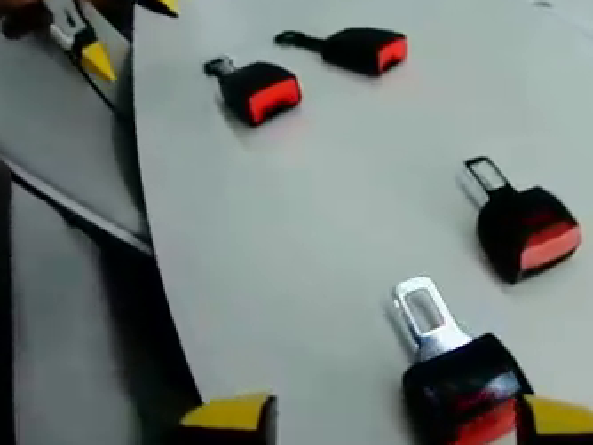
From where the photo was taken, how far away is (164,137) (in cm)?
32.1

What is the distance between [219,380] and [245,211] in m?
0.110

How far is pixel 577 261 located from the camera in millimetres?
178

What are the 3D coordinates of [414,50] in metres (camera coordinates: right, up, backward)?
(0.116, 0.184, -0.353)

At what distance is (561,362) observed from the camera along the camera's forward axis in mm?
146

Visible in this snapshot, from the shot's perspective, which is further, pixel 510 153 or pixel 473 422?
pixel 510 153

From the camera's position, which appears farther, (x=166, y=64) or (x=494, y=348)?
(x=166, y=64)

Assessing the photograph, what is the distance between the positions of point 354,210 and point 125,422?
19.6 cm

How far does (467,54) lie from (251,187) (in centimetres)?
27.2

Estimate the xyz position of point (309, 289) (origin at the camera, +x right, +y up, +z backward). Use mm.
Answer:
(7, -37, -202)

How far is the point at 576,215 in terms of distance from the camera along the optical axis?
0.649 feet

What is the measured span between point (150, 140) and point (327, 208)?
0.621ft

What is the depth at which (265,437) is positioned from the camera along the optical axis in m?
0.084

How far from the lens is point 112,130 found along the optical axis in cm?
35.7

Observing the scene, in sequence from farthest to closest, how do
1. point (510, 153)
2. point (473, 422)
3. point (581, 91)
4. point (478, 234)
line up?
point (581, 91) > point (510, 153) > point (478, 234) > point (473, 422)

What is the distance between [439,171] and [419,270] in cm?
8.1

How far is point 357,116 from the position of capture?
291 millimetres

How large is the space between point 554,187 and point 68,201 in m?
0.339

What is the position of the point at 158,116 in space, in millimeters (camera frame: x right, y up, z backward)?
(-140, 104, -346)

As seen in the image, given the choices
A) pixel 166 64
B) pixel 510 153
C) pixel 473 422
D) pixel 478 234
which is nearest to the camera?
pixel 473 422

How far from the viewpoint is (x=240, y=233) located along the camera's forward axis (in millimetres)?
236

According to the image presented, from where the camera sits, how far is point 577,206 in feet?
0.661

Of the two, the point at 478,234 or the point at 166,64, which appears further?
the point at 166,64
